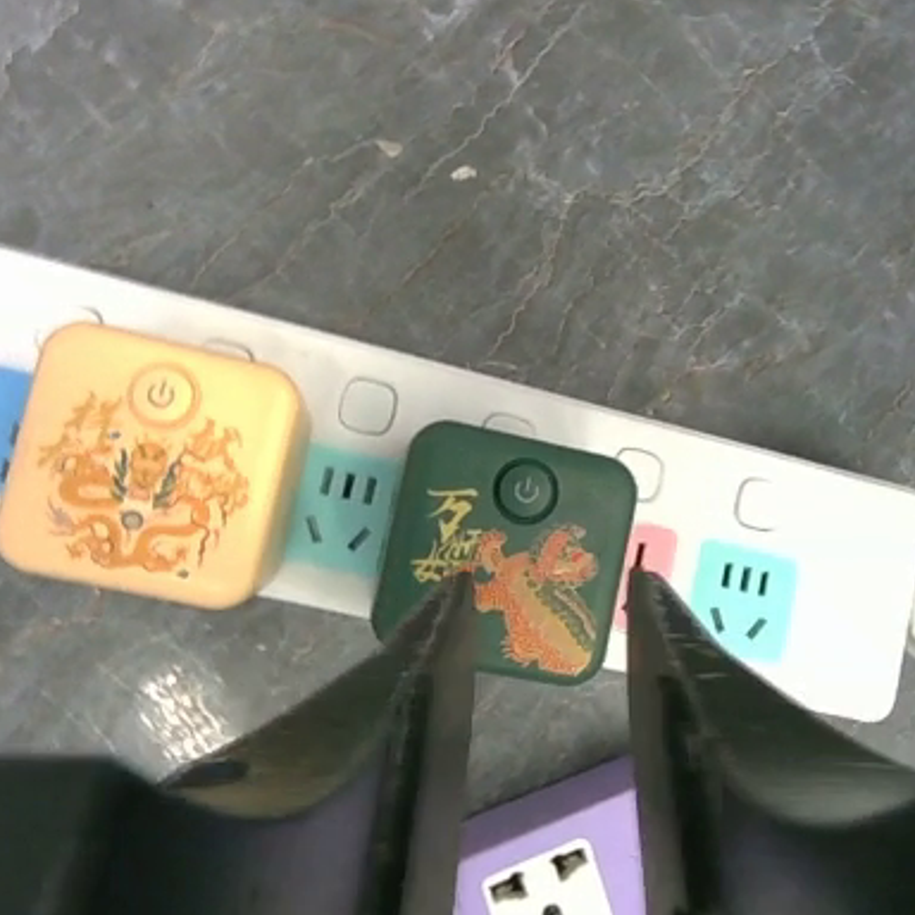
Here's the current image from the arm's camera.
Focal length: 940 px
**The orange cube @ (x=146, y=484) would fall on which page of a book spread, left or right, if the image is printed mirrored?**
right

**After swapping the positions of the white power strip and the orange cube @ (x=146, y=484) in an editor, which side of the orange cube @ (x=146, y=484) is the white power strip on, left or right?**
left

